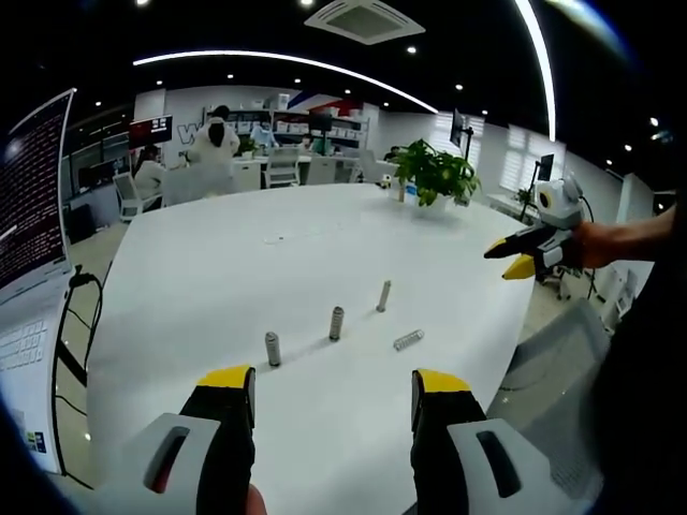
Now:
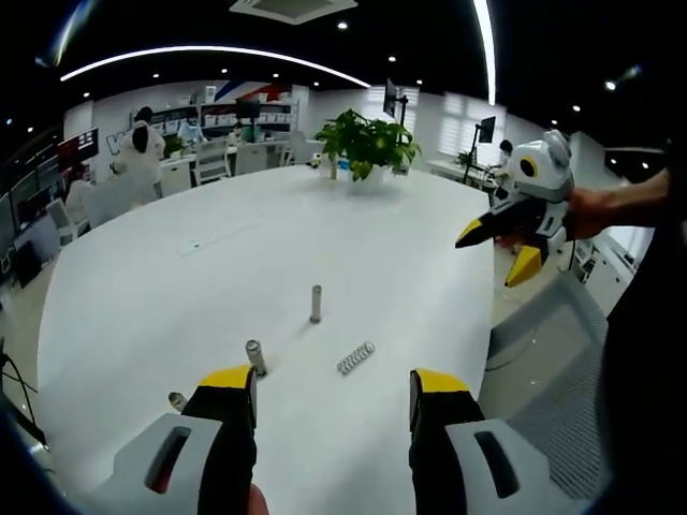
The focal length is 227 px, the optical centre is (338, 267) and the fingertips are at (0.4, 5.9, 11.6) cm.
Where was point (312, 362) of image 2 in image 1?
[375, 337]
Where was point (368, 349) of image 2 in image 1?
[419, 335]
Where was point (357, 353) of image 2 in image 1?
[410, 337]
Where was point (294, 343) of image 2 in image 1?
[362, 323]
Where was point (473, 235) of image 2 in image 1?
[499, 249]
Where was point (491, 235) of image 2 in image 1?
[513, 252]
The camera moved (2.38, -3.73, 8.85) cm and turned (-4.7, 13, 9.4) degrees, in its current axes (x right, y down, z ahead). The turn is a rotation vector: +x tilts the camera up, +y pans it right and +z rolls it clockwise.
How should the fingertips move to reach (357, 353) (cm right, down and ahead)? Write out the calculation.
In image 1: (410, 337)
Lens distortion: small
With the camera's turn undone = (410, 337) rotated by (4.7, -13, -9.4) degrees = (364, 307)
Disparity in y = 307 − 353 = -46 px
Pixels from centre = 307 − 267 = 40 px
Depth = (focal length × move down − pixels from centre × move ahead) / disparity = (227 × (-3.73) − 40 × 8.85) / (-46) = (-846.71 − 354) / (-46) = -1200.71 / (-46) = 26.1 cm
Right of the camera ≈ 2.3 cm
Down from the camera ≈ 10.4 cm
From the fingertips = (right, down, depth) − fingertips = (2.3, 10.4, 26.1) − (0.4, 5.9, 11.6) = (1.9, 4.5, 14.5) cm
Between the fingers? no
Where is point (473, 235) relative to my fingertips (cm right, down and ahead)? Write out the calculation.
In image 1: (499, 249)
Lens distortion: too large to triangulate
Depth ≈ 24.9 cm
Right of the camera ≈ 17.1 cm
Down from the camera ≈ -4.1 cm
From the fingertips = (right, down, depth) − fingertips = (17.1, -4.1, 24.9) − (0.4, 5.9, 11.6) = (16.7, -10.0, 13.3) cm
Between the fingers? no
